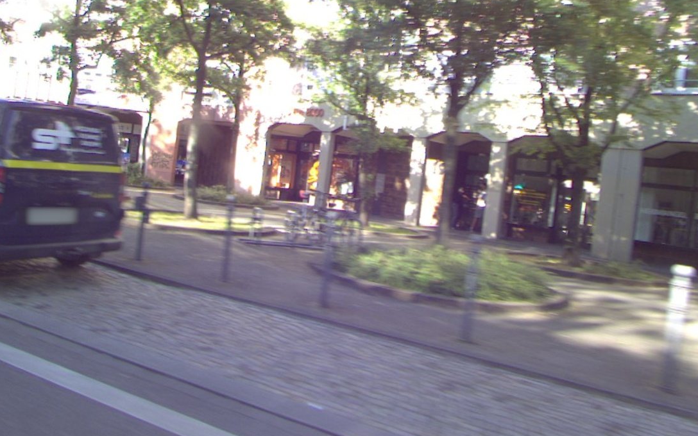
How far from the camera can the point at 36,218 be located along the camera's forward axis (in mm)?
6416

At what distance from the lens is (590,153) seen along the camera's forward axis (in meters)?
14.0

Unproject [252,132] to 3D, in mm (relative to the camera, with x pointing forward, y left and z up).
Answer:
(28707, 4447, 3793)

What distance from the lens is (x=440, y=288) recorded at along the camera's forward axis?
8647 millimetres

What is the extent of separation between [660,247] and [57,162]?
19.1 meters

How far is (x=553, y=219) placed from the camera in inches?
909

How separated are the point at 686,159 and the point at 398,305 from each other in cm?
1550

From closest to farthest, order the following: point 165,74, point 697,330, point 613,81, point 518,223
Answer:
point 697,330
point 613,81
point 165,74
point 518,223

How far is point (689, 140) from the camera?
1761 centimetres

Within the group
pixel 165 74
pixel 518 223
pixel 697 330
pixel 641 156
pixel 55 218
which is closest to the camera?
pixel 55 218

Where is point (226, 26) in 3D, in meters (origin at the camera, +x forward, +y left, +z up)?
(11.92, 2.38, 3.55)

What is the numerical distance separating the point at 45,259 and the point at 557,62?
7.02 m

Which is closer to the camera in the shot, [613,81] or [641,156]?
[613,81]

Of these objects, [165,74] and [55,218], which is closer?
[55,218]

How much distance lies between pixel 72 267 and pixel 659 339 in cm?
738

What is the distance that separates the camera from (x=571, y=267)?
601 inches

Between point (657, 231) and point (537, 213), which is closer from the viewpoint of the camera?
point (657, 231)

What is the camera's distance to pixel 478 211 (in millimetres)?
24393

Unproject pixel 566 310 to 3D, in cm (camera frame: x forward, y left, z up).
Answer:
(935, -311, -127)

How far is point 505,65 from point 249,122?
1994 centimetres

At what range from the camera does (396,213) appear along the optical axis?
87.3 ft

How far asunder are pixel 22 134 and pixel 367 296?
4.47m

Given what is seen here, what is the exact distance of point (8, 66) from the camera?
105 feet
